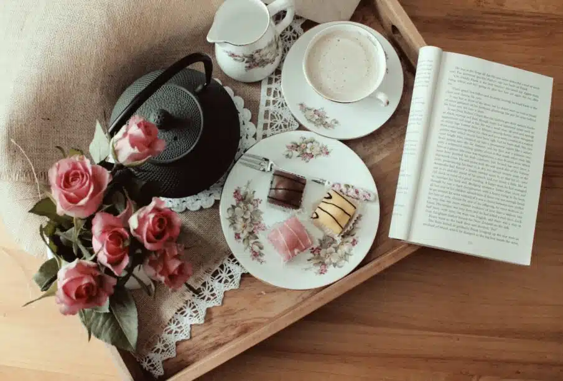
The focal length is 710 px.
1. What is the depth value of the pastry fork? (in m) Leave out the unit.
0.833
2. how about the rose bouquet, is it farther than 1 m from the camera
Yes or no?
no
3. Taking depth into account, what's the distance between the rose bouquet at pixel x=107, y=233 and the black cast iron teapot at pixel x=182, y=127? (in m) Leave out the unit.
0.176
4. Check if the black cast iron teapot is closer to camera than point x=547, y=0. Yes or no?
yes
5. Depth to the dessert plate at pixel x=265, y=215, please. (in m) Leave out the unit.
0.835
6. What depth does the camera see the open book at? (in m) Leave out the unit.
0.811
